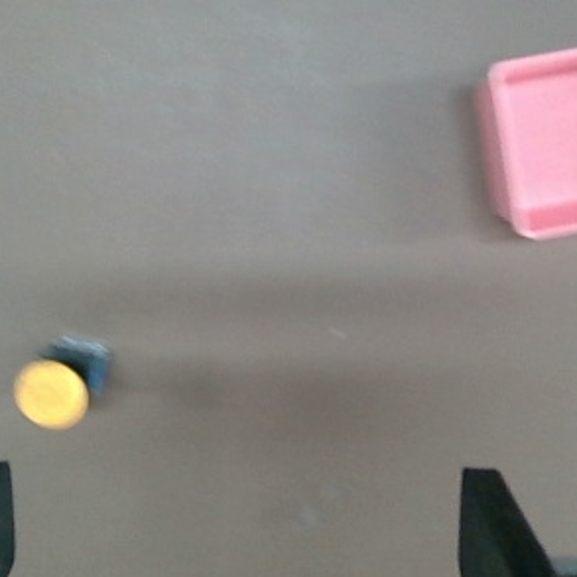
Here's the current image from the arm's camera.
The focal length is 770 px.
1. Do you know how wide the yellow button is in metres? Leave out the unit.
0.045
2. From this vantage point, how far off is the yellow button in metres? Leave out the unit.
0.456
